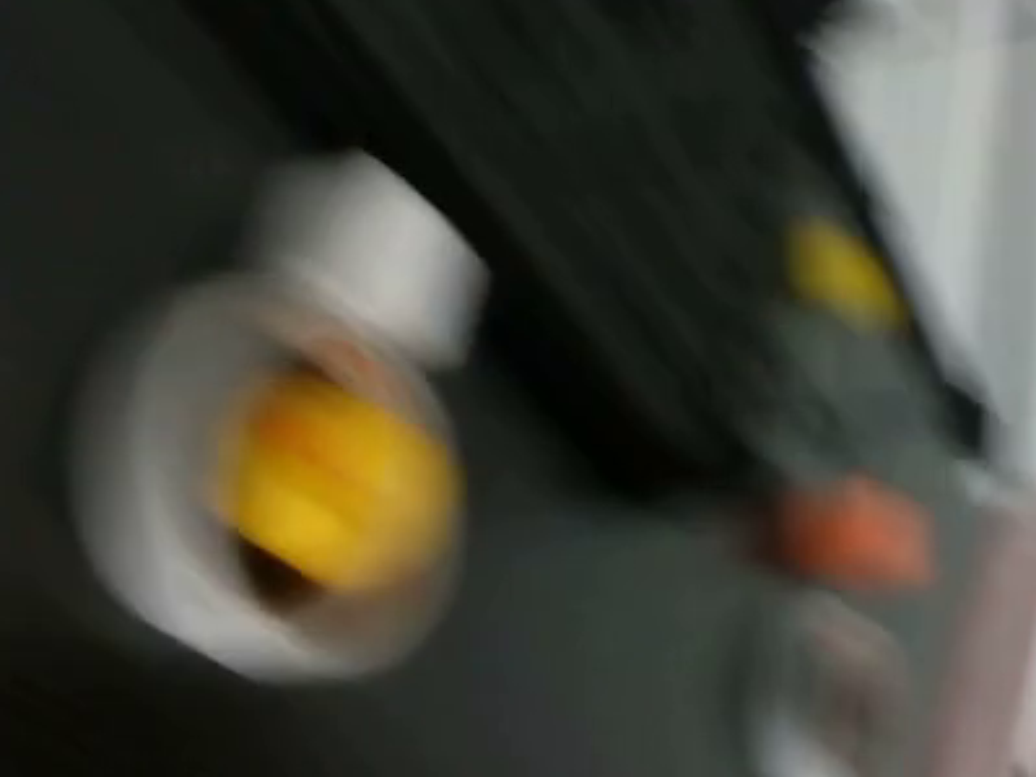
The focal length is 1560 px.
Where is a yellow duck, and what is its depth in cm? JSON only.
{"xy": [336, 479], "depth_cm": 40.8}
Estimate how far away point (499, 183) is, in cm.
49.8
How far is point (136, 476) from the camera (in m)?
0.365
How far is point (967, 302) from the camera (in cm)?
92.1
